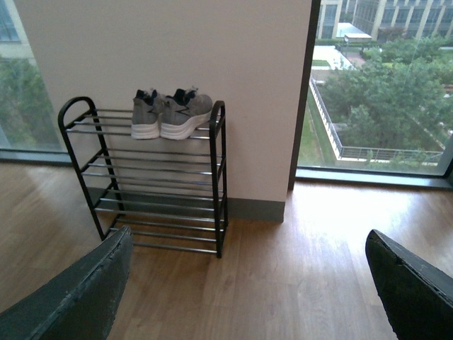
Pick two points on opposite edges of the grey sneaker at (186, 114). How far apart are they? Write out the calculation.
True size ≈ 13.4 cm
Edge pixels: (184, 138), (189, 89)
Apparent size = √((189 − 184)² + (138 − 89)²) = 49 px
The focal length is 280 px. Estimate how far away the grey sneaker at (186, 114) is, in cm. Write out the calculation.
Distance from the camera = focal length × true size / apparent size = 280 × 13.4 / 49 = 76.6 cm
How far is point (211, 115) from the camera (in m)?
0.77
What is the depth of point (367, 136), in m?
1.26
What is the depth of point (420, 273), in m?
0.08
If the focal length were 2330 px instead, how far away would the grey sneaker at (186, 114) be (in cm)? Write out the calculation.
Distance from the camera = focal length × true size / apparent size = 2330 × 13.4 / 49 = 637.2 cm
